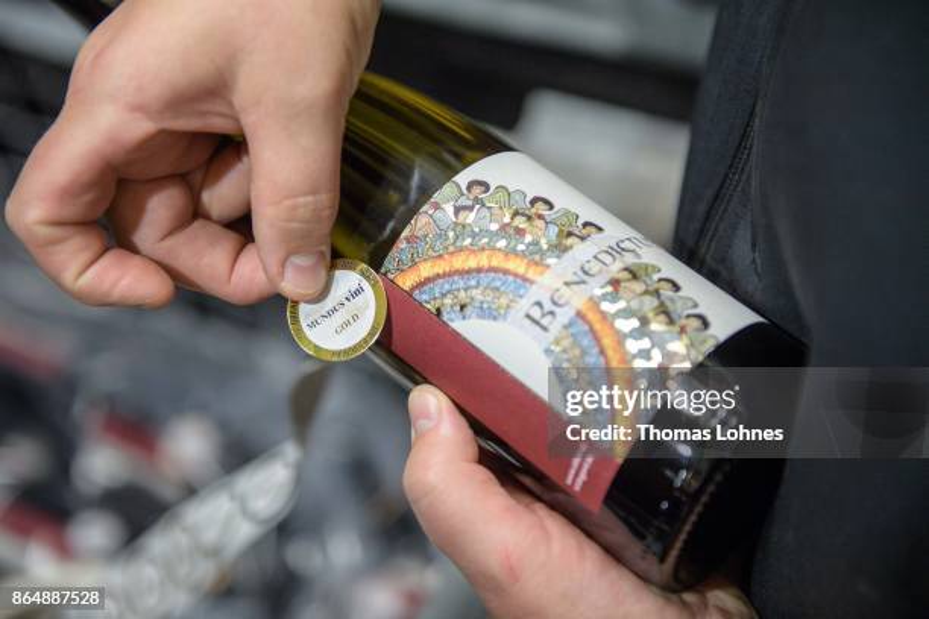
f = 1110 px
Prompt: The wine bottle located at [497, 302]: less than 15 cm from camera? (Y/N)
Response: N

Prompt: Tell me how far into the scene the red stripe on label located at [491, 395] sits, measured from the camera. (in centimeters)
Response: 32.7 cm

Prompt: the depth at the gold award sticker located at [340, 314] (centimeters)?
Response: 34.7 cm

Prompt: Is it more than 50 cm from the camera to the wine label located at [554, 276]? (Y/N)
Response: N

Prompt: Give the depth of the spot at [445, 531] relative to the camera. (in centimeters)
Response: 33.6 cm

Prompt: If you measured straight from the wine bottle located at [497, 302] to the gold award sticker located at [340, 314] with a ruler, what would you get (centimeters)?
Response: 5.4 cm

